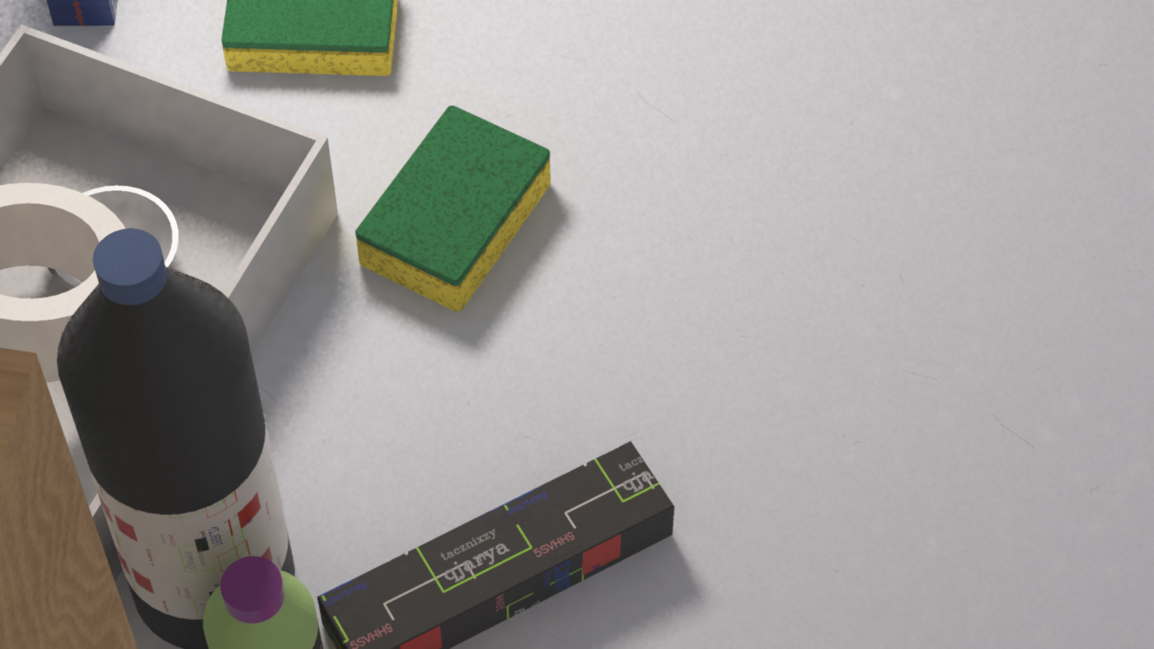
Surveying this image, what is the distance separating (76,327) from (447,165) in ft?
1.209

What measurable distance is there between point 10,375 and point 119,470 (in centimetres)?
39.9

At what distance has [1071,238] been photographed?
1.475 meters

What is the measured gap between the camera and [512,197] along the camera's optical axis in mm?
1448

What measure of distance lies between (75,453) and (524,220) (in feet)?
0.961

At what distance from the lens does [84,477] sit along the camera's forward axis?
138.5cm

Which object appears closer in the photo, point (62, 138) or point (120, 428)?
point (120, 428)

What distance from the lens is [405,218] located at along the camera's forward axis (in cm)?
144.0

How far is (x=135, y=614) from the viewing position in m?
1.343

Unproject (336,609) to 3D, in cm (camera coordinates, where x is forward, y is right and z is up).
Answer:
(130.8, -12.5, -14.8)

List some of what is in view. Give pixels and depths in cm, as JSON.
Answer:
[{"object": "bottle", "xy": [260, 609], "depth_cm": 120.8}, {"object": "sponge", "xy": [453, 207], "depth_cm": 144.4}]

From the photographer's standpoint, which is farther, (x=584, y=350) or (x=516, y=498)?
(x=584, y=350)

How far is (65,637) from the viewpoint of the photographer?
863mm

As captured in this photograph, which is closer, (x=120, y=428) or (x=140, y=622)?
(x=120, y=428)

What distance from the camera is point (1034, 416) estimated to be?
1.410m

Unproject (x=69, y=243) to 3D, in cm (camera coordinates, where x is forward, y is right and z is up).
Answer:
(140.9, -28.5, 4.6)

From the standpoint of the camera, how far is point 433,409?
1.412 meters

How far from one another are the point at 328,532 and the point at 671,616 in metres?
0.193
